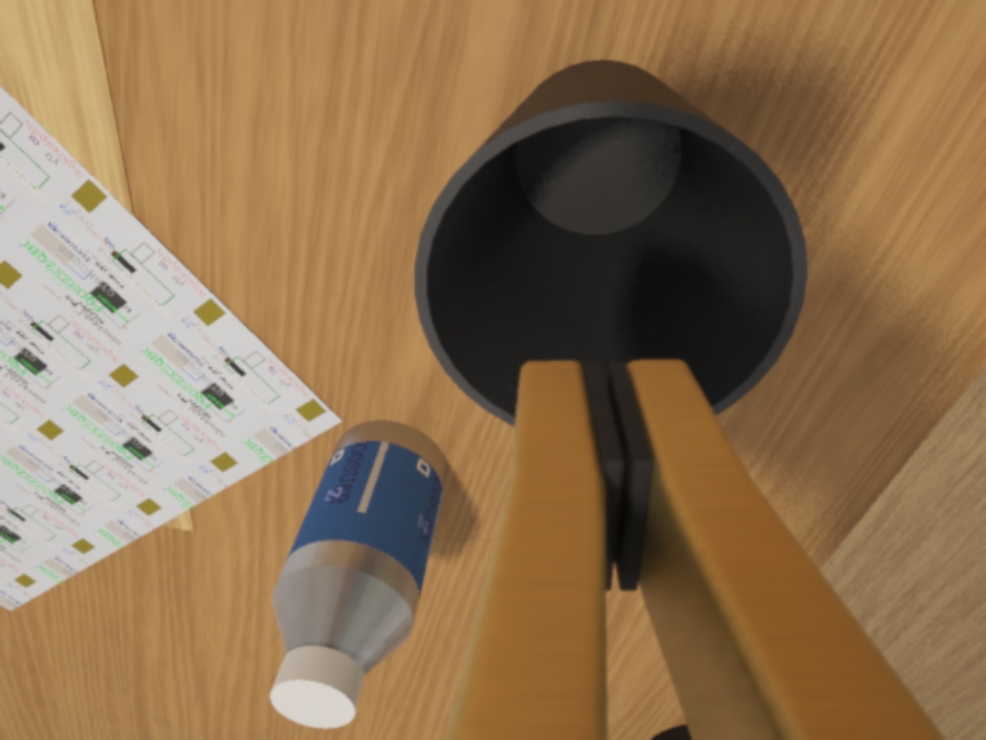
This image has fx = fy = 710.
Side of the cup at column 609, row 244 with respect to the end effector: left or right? right
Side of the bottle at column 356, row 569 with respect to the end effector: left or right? left
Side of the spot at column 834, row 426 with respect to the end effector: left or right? right
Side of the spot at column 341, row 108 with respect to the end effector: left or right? left
